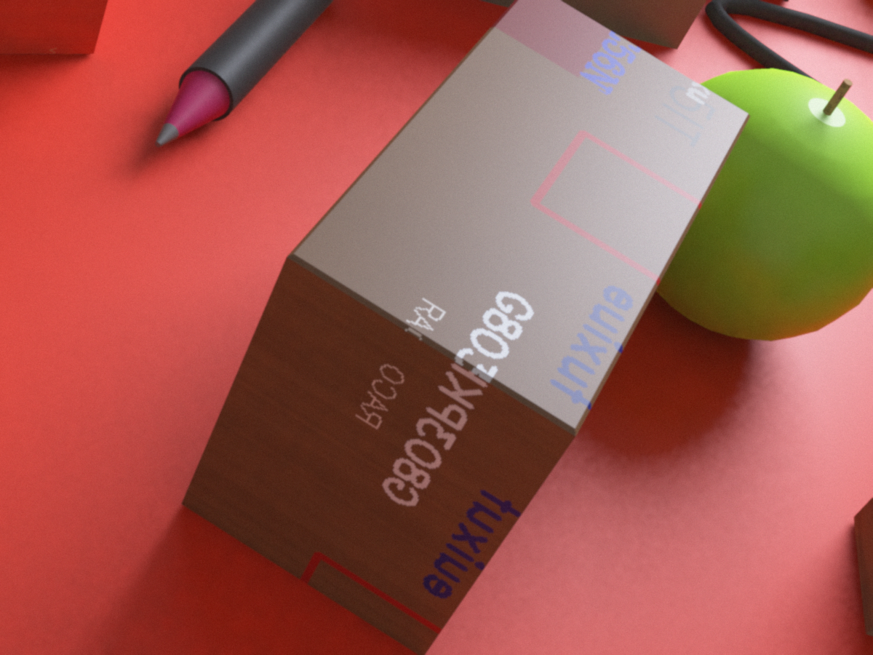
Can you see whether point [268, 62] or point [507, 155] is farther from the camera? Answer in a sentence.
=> Between point [268, 62] and point [507, 155], the one lying at greater depth is point [268, 62].
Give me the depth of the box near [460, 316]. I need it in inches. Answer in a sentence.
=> The distance between the lens and the box near [460, 316] is 11.1 in.
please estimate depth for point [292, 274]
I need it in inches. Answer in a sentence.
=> The camera sees point [292, 274] at a depth of 10.9 in.
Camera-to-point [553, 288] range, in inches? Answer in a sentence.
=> The distance from the camera to point [553, 288] comes out to 11.6 in.
